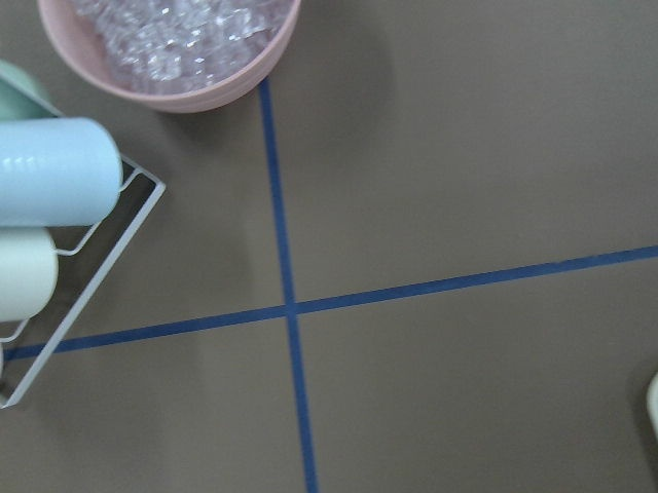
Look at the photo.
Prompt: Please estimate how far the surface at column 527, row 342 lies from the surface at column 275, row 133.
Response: Close to 284 millimetres.

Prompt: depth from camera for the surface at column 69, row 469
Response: Estimated at 398 millimetres.

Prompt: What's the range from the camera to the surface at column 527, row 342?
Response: Roughly 403 millimetres from the viewpoint.

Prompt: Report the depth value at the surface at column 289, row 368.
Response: It's 404 millimetres away.

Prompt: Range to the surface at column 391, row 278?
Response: The surface at column 391, row 278 sits about 411 millimetres away.

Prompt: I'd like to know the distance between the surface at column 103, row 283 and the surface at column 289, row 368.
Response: approx 177 millimetres

